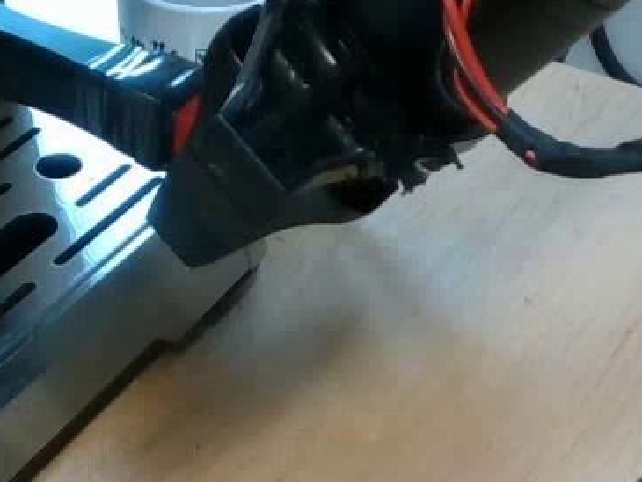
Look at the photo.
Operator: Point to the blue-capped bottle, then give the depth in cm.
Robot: I don't see any blue-capped bottle in this image.
